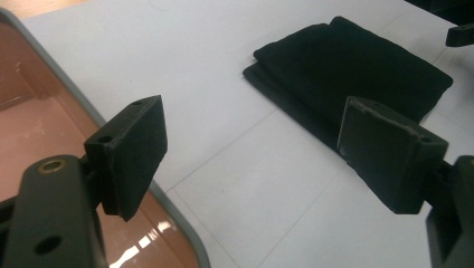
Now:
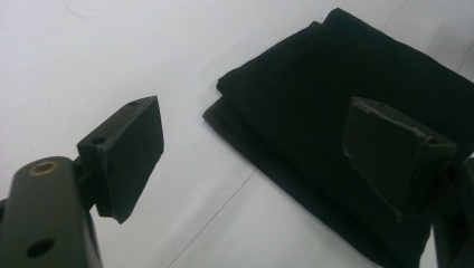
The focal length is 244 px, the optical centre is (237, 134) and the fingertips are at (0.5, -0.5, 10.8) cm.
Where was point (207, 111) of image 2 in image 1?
[245, 70]
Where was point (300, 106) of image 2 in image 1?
[311, 71]
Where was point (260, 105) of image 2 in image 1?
[284, 67]
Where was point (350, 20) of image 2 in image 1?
[349, 24]
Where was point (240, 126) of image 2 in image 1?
[269, 79]
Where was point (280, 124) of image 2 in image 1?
[297, 79]
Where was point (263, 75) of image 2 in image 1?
[286, 49]
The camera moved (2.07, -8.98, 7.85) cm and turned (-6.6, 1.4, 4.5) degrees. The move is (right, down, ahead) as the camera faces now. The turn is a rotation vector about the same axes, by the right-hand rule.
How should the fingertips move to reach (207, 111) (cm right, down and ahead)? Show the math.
Same point in image 1: (245, 70)
Lens distortion: small
With the camera's turn undone = (245, 70) rotated by (6.6, -1.4, -4.5) degrees = (233, 39)
Disparity in y = 39 - 111 = -72 px
Pixels from centre = 39 - 134 = -95 px
Depth = (focal length * move down - pixels from centre * move ahead) / disparity = (244 * (-8.98) - (-95) * 7.85) / (-72) = (-2191.12 - (-745.75)) / (-72) = -1445.37 / (-72) = 20.1 cm
Right of the camera = (x - centre x) * depth / focal length = (207 - 237) * 20.1 / 244 = -2.5 cm
Down from the camera = (y - centre y) * depth / focal length = (111 - 134) * 20.1 / 244 = -1.9 cm
From the fingertips = (right, down, depth) - fingertips = (-2.5, -1.9, 20.1) - (0.5, -0.5, 10.8) = (-3.0, -1.4, 9.3) cm
If I closed now, would that point be between the fingertips? no
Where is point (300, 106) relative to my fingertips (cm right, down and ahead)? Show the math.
Same point in image 1: (311, 71)
Lens distortion: small
With the camera's turn undone = (311, 71) rotated by (6.6, -1.4, -4.5) degrees = (301, 35)
Disparity in y = 35 - 106 = -71 px
Pixels from centre = 35 - 134 = -99 px
Depth = (focal length * move down - pixels from centre * move ahead) / disparity = (244 * (-8.98) - (-99) * 7.85) / (-71) = (-2191.12 - (-777.15)) / (-71) = -1413.97 / (-71) = 19.9 cm
Right of the camera = (x - centre x) * depth / focal length = (300 - 237) * 19.9 / 244 = 5.1 cm
Down from the camera = (y - centre y) * depth / focal length = (106 - 134) * 19.9 / 244 = -2.3 cm
From the fingertips = (right, down, depth) - fingertips = (5.1, -2.3, 19.9) - (0.5, -0.5, 10.8) = (4.6, -1.8, 9.1) cm
If I closed now, would that point be between the fingertips? no
